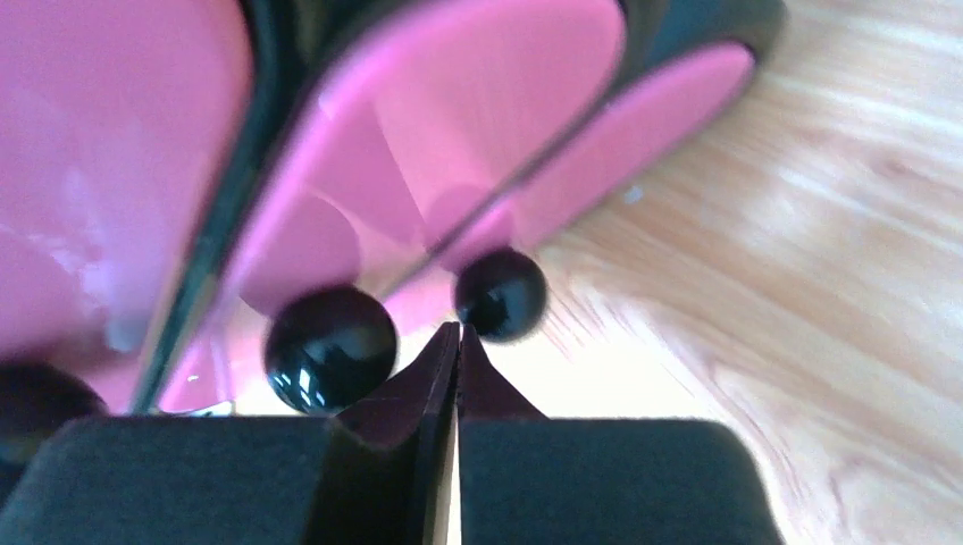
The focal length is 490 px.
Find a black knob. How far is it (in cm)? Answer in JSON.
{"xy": [332, 337], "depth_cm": 10.5}
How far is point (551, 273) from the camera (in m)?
0.178
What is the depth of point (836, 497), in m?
0.129
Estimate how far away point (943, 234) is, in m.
0.104
